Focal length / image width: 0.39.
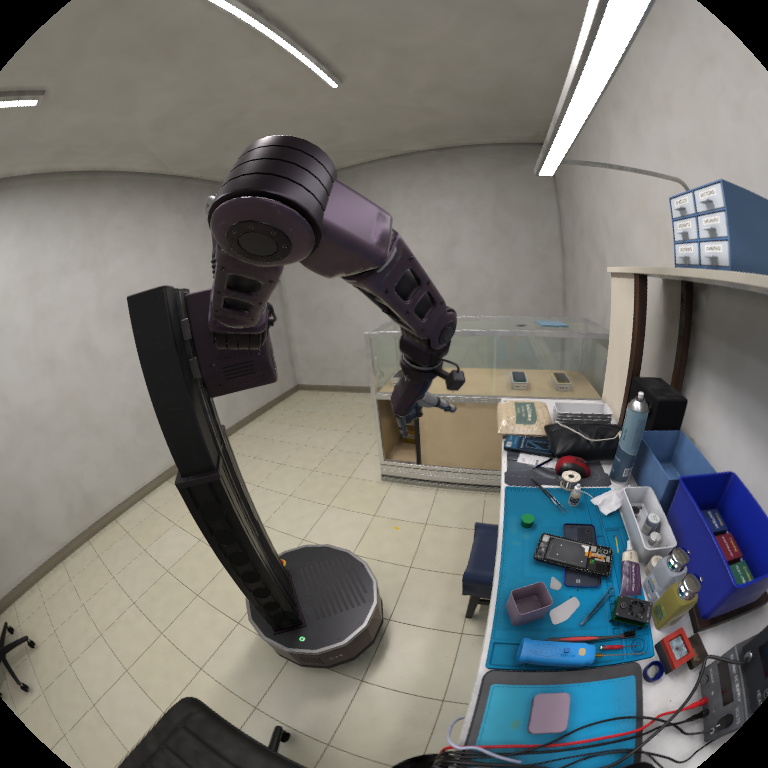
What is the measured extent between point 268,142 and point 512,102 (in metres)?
2.392

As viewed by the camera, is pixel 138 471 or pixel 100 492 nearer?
pixel 100 492

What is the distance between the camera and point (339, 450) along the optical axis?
7.669ft

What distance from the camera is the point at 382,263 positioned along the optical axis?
8.96 inches

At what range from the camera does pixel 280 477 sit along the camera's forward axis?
2029 mm

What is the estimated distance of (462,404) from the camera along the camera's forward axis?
1563 millimetres

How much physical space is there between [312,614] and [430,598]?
0.530 m

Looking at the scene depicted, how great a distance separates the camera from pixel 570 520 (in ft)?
1.686

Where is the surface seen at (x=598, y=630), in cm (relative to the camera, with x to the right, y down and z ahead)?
(34.1, 39.1, 26.8)

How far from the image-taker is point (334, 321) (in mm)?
3311

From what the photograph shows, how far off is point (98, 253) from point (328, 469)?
2.414 m

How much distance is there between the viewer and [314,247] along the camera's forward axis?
205 mm

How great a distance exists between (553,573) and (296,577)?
0.953 meters

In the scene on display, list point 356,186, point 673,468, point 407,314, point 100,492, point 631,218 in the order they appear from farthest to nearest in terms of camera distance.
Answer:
point 356,186 → point 100,492 → point 631,218 → point 673,468 → point 407,314

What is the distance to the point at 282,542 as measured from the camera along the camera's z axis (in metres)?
1.430

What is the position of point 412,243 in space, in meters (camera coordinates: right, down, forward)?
(0.281, -1.385, 2.715)

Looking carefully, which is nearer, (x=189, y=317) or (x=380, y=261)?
(x=380, y=261)

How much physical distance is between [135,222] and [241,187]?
102.37 inches

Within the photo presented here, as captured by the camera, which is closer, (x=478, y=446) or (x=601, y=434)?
(x=601, y=434)

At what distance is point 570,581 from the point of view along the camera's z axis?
0.377 meters

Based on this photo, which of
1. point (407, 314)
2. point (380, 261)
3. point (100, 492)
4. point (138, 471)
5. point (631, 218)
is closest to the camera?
point (380, 261)

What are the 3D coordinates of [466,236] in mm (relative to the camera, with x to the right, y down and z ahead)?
(780, -1395, 2517)

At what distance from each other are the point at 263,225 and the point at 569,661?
597 mm
